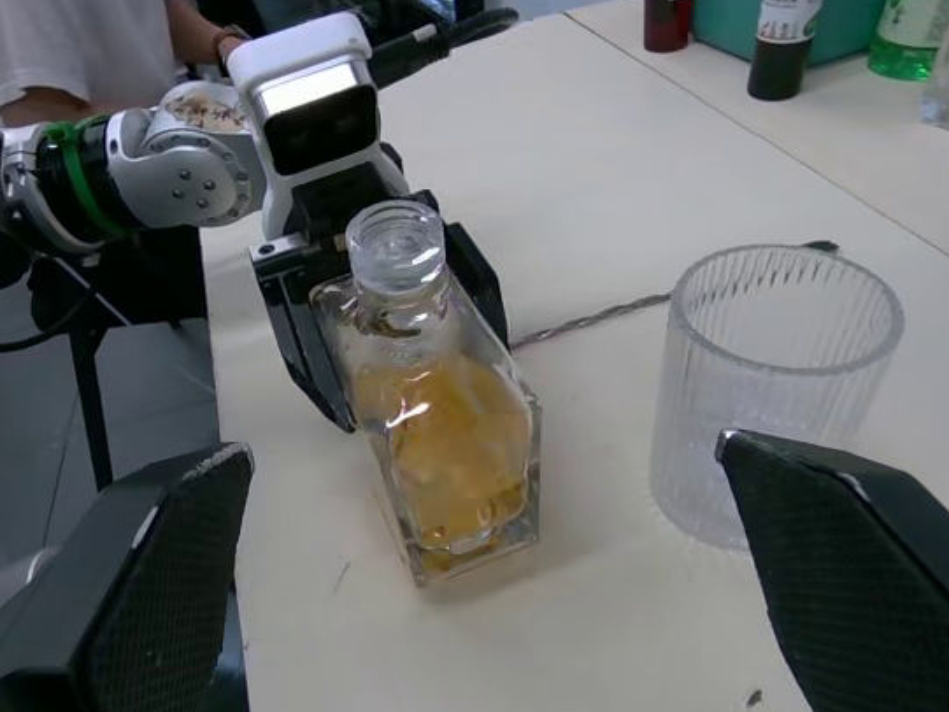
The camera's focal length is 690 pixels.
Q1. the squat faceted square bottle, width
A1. 54 mm

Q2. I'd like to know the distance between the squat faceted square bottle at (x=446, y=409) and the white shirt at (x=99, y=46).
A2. 893 mm

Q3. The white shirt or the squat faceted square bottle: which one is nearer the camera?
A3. The squat faceted square bottle

